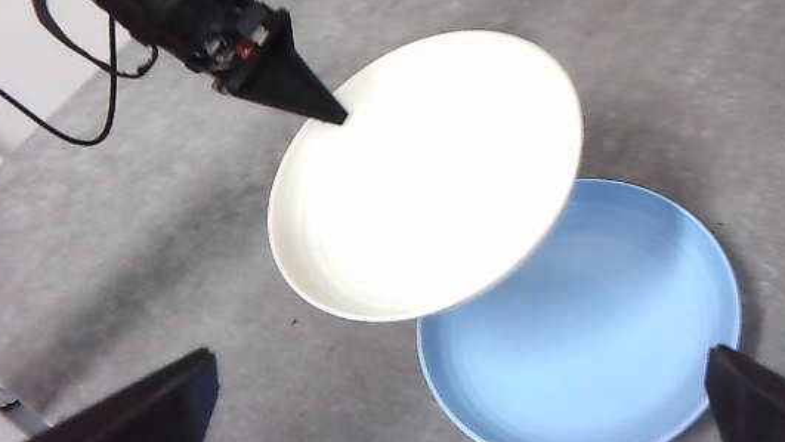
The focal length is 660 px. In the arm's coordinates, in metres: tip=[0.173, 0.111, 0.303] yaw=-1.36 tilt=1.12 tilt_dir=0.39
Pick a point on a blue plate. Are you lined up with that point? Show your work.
Blue plate: pixel (597, 345)
Spot straight below the gripper: below the image
Gap right in the image: about -0.004 m
Gap up in the image: about 0.150 m
Image right, in the arm's axes = (cos(yaw), sin(yaw)) = (cos(-1.36), sin(-1.36)) = (0.209, -0.978)
Image up, in the arm's axes = (-sin(yaw), cos(yaw)) = (0.978, 0.209)
Move = gap right * image right + gap up * image up = -0.004 * (0.209, -0.978) + 0.150 * (0.978, 0.209) = (0.146, 0.035) m
Target = tip + move = (0.173, 0.111) + (0.146, 0.035) = (0.319, 0.146) m
Distance to move = sqrt(0.146^2 + 0.035^2) = 0.150 m
Lined up (within 0.02 m)? 0.150 >= 0.02, so no
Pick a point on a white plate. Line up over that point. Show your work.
White plate: pixel (427, 172)
Spot straight below the gripper: below the image
Gap right in the image: about -0.079 m
Gap up in the image: about 0.224 m
Image right, in the arm's axes = (cos(yaw), sin(yaw)) = (cos(-1.36), sin(-1.36)) = (0.209, -0.978)
Image up, in the arm's axes = (-sin(yaw), cos(yaw)) = (0.978, 0.209)
Move = gap right * image right + gap up * image up = -0.079 * (0.209, -0.978) + 0.224 * (0.978, 0.209) = (0.203, 0.124) m
Target = tip + move = (0.173, 0.111) + (0.203, 0.124) = (0.376, 0.235) m
Distance to move = sqrt(0.203^2 + 0.124^2) = 0.238 m
Lined up already (within 0.02 m)? 0.238 >= 0.02, so no
